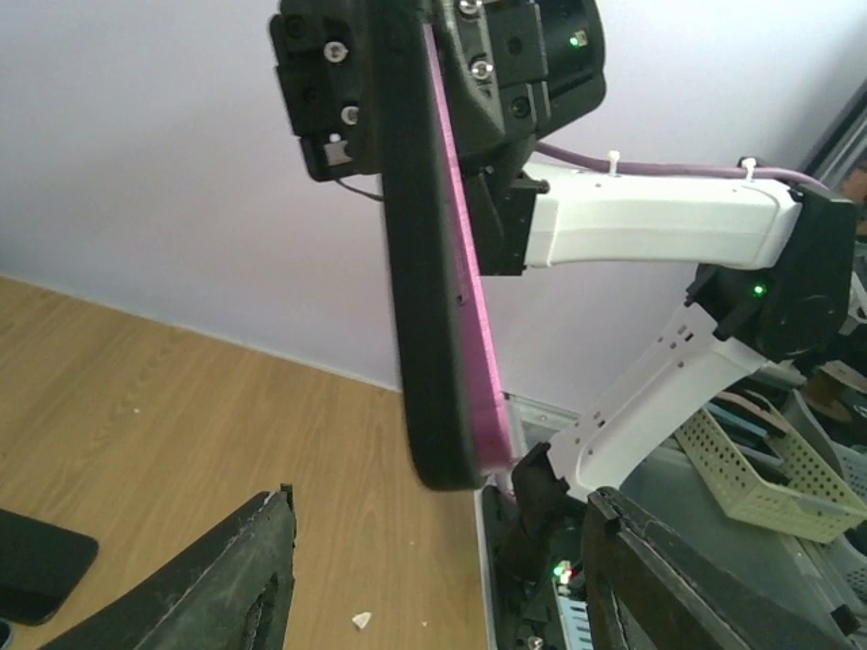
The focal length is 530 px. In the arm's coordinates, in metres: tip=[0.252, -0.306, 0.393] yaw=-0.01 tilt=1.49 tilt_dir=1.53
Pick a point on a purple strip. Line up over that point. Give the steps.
Purple strip: at (489, 419)
Going straight down, the gripper lands at: (435, 521)
Offset right in the picture ≈ 0.004 m
Offset up in the picture ≈ 0.008 m
Picture right, in the arm's axes = (cos(yaw), sin(yaw)) = (cos(-0.01), sin(-0.01)) = (1.000, -0.010)
Picture up, in the arm's axes = (-sin(yaw), cos(yaw)) = (0.010, 1.000)
Move = offset right × picture right + offset up × picture up = 0.004 × (1.000, -0.010) + 0.008 × (0.010, 1.000) = (0.004, 0.008) m
New position = tip + move = (0.252, -0.306) + (0.004, 0.008) = (0.256, -0.298) m
Length of the move = √(0.004² + 0.008²) = 0.009 m
Already lined up (within 0.02 m)? 0.009 < 0.02, so yes
